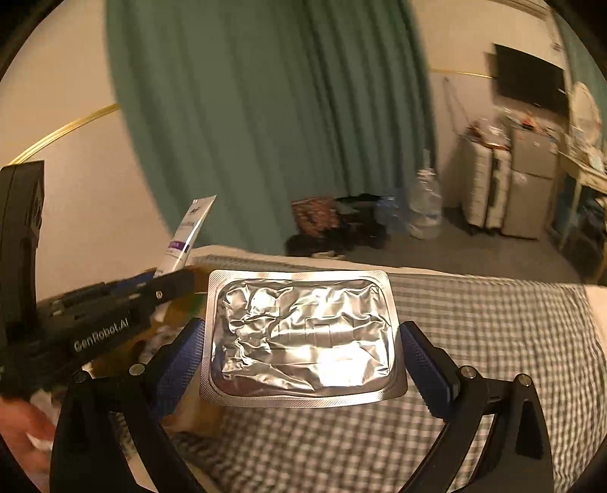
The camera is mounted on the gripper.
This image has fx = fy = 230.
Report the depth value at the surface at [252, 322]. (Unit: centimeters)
10.7 centimeters
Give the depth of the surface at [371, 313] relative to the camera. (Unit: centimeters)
10.9 centimeters
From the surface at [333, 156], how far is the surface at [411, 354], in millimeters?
1988 millimeters
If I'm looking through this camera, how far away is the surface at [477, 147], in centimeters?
103.2 centimeters
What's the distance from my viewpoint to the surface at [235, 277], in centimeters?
11.8 centimeters
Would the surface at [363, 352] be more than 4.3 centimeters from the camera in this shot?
yes
